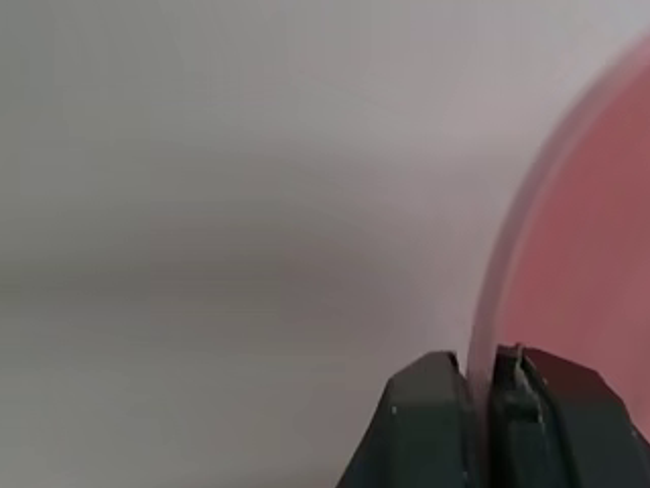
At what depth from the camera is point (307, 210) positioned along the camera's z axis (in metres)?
0.15

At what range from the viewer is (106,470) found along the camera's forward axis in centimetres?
11.7

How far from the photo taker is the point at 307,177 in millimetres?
149

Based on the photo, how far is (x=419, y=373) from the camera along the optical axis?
0.274ft

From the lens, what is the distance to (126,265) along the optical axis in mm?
133

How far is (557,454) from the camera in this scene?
0.07m

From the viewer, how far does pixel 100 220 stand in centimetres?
13.4

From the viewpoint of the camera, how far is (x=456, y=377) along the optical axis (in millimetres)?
82
